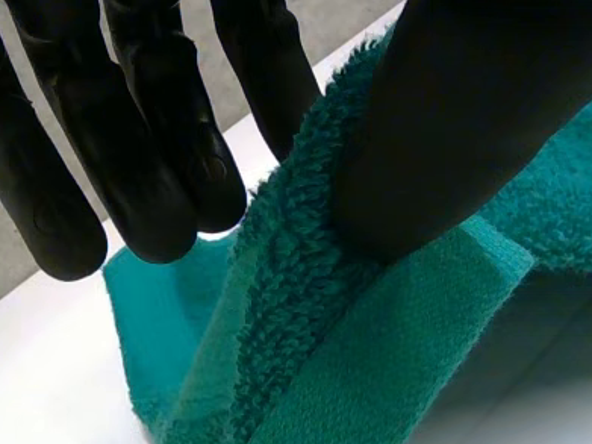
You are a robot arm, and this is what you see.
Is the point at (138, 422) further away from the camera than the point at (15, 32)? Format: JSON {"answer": false}
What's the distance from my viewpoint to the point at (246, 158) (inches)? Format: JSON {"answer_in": 26.0}
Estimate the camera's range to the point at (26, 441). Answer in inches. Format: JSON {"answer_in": 13.7}
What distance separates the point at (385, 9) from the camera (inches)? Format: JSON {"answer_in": 34.5}
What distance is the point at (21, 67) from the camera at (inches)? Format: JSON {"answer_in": 24.0}
